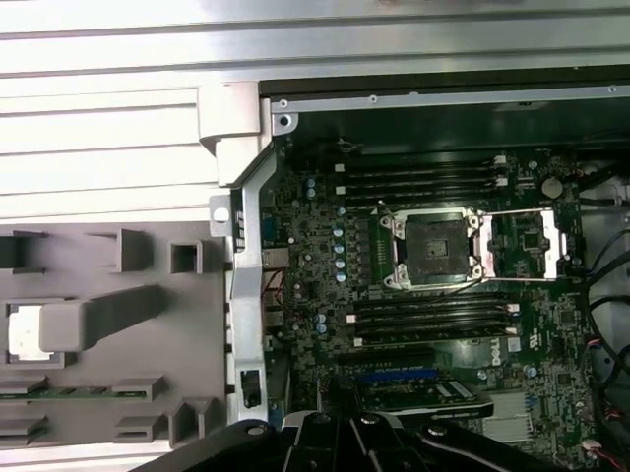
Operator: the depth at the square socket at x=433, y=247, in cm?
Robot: approximately 36.3 cm
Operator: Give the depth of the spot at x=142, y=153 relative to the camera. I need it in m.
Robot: approximately 0.381 m
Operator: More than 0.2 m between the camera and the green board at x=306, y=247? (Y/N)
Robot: Y
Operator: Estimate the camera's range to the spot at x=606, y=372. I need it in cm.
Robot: approximately 37.6 cm
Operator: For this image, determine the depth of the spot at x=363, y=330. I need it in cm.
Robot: approximately 35.6 cm
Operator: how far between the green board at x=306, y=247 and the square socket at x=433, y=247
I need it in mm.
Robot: approximately 118 mm
